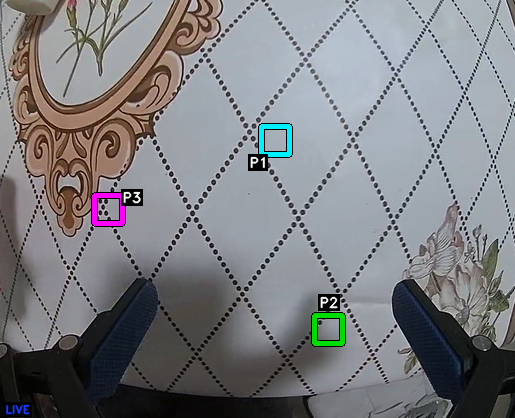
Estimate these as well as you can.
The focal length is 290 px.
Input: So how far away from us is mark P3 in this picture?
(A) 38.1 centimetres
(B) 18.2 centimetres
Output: (B) 18.2 centimetres
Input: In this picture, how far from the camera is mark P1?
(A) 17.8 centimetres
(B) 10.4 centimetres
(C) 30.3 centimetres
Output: (A) 17.8 centimetres
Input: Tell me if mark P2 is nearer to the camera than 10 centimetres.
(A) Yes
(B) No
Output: (B) No
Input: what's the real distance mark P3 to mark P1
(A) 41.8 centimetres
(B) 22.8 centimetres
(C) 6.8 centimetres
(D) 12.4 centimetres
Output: (D) 12.4 centimetres
